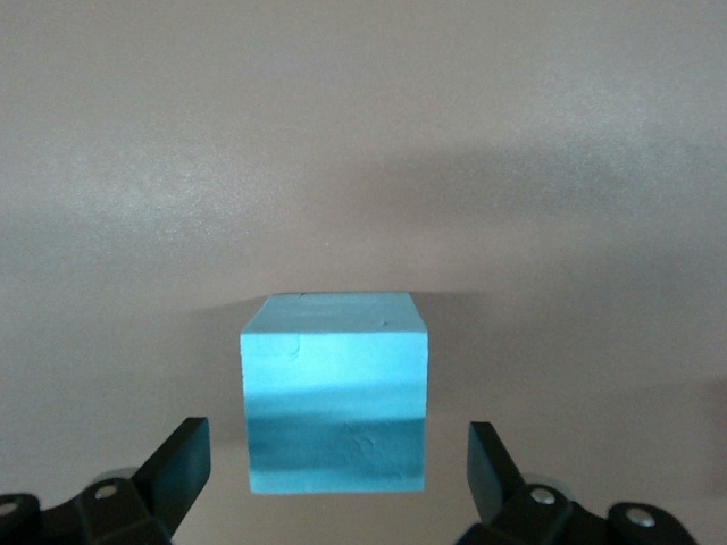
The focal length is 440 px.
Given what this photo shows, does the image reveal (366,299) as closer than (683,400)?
Yes

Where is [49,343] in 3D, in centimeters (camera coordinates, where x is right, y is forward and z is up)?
(-14.6, 20.1, -3.0)

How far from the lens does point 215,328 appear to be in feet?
0.66

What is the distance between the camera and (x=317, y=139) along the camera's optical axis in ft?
0.61

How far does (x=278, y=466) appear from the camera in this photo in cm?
14.8

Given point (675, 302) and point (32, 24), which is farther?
point (675, 302)

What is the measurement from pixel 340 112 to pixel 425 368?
11.1 centimetres

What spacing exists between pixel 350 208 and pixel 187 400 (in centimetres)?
11.8

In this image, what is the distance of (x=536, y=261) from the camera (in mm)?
197

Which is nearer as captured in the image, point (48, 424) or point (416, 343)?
point (416, 343)

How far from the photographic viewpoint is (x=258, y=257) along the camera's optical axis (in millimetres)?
195

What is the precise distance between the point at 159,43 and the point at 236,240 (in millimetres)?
86

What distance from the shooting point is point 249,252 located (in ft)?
0.64

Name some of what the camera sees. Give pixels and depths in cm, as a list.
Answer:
- light blue block (336, 374): 14.3 cm

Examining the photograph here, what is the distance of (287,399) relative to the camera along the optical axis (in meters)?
0.14

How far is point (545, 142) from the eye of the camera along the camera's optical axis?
0.19 meters

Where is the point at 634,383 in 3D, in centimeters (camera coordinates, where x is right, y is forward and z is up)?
(12.7, 20.7, -5.0)

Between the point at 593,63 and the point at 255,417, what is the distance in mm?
193
